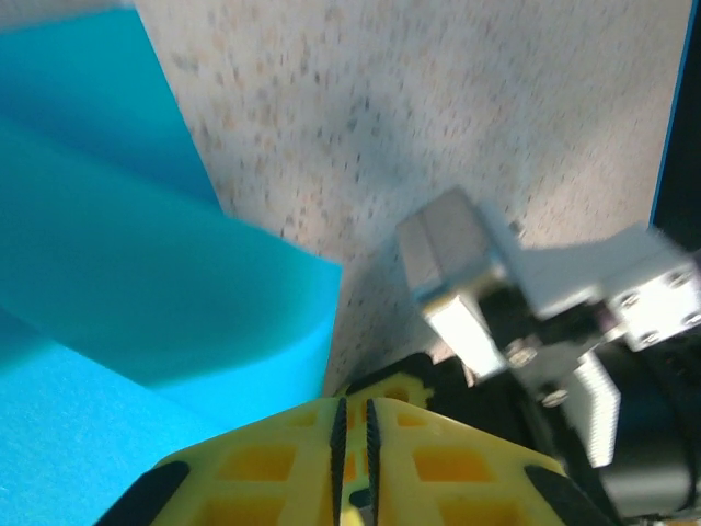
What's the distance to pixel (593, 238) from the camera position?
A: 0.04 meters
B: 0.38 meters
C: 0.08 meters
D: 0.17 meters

B

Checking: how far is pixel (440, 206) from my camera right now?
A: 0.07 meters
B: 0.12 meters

B

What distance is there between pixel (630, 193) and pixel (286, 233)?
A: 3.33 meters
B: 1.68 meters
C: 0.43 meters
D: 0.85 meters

C

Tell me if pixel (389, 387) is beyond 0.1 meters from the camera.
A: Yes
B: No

A

